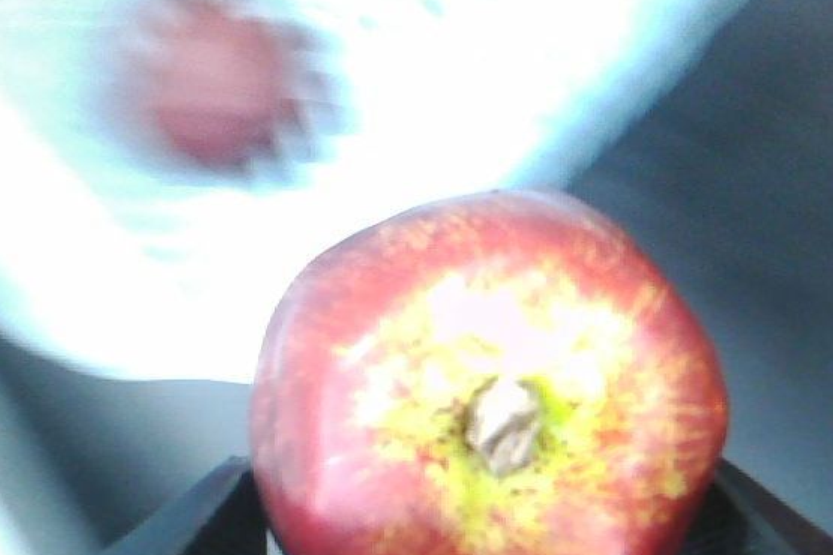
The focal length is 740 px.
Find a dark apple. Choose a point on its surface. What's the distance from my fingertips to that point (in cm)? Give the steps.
Where the fingertips would meet: pixel (476, 511), depth ≈ 12.0 cm
Dark apple: pixel (490, 408), depth ≈ 9.8 cm
Forward = object depth − fingertip depth = 9.8 − 12.0 = -2.2 cm
Right of the fingertips ≈ 0.2 cm
Down from the fingertips ≈ -1.9 cm
Distance = √(forward² + right² + down²) = √((-2.2)² + 0.2² + (-1.9)²) = 2.9 cm
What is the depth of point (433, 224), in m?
0.109
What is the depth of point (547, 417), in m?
0.101
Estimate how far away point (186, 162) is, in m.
0.275
